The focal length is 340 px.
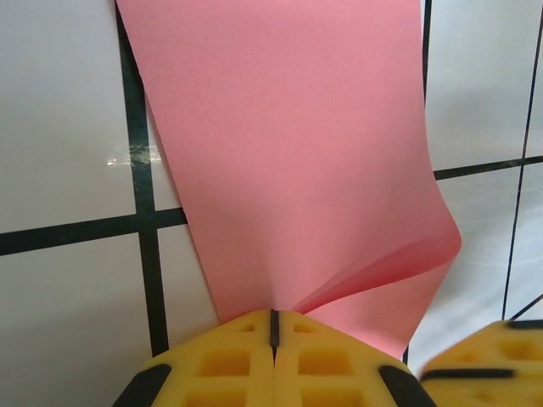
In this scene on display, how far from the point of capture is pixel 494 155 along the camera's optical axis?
161 millimetres

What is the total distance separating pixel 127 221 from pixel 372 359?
2.23 inches

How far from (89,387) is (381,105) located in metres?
0.109

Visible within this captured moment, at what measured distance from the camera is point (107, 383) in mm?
72

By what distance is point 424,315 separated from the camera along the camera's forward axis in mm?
146

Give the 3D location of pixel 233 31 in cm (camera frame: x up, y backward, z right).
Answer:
(4.0, -7.6, -0.8)

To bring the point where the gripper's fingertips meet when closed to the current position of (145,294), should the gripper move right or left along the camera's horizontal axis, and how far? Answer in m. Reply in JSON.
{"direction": "left", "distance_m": 0.029}

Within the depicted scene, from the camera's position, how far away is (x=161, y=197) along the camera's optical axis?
0.073 metres

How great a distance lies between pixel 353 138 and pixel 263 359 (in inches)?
2.70

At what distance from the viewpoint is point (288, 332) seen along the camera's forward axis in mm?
77

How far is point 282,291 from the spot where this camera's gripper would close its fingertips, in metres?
0.010

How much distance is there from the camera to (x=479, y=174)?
155 millimetres

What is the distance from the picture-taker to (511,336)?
0.096 metres

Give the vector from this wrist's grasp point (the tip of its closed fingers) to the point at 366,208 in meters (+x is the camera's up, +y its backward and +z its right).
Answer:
(0.033, -0.017, 0.031)

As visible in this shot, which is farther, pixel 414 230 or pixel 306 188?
pixel 414 230

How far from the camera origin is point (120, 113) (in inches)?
2.57

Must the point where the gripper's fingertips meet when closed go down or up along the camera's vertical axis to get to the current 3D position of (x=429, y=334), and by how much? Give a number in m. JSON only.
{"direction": "down", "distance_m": 0.025}

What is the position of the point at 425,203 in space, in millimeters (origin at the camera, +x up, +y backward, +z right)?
(1, -130, 61)

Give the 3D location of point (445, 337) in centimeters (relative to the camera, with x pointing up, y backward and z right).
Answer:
(-6.4, -16.1, 8.5)

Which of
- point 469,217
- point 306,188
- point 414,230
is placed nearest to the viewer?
point 306,188

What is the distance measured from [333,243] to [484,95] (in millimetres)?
105

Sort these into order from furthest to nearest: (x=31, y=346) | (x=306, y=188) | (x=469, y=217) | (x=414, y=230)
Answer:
(x=469, y=217)
(x=414, y=230)
(x=306, y=188)
(x=31, y=346)

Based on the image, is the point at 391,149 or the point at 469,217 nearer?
the point at 391,149

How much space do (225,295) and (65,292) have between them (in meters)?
0.036

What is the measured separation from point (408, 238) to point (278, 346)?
78 mm

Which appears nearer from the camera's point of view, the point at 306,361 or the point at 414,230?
the point at 306,361

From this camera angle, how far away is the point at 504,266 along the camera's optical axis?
0.621 ft
